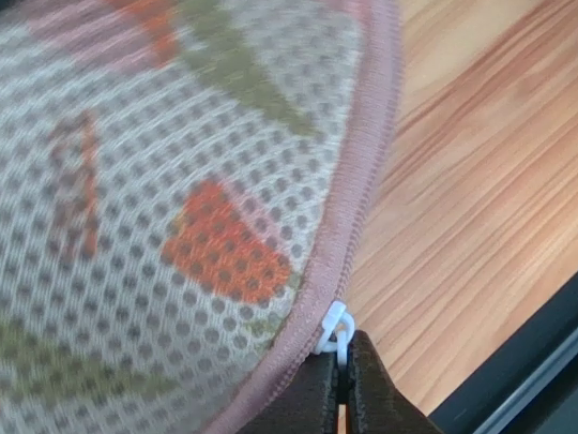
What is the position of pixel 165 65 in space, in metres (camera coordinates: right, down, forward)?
(-0.026, -0.032, 0.152)

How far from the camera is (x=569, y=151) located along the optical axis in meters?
0.20

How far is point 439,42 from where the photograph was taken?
18.8 cm

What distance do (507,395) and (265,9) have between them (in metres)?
0.13

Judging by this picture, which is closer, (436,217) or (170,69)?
(170,69)

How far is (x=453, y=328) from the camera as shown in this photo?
0.629ft

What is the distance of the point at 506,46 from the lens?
192mm

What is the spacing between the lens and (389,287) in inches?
7.35

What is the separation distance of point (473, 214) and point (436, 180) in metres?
0.01

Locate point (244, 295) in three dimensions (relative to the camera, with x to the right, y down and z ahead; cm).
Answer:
(-0.9, 1.7, 15.0)

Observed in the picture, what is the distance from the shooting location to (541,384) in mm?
203

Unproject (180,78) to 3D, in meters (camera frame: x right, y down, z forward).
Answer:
(-0.023, -0.029, 0.152)

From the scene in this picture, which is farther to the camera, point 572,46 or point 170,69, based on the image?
point 572,46

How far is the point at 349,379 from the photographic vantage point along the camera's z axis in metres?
0.12

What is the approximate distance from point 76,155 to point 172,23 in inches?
1.37

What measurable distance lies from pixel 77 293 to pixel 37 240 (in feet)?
0.05

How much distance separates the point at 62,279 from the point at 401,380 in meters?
0.09

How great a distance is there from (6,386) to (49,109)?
61mm

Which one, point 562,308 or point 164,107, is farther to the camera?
point 562,308

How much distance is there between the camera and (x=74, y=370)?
15.5cm

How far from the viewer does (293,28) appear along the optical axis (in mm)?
150
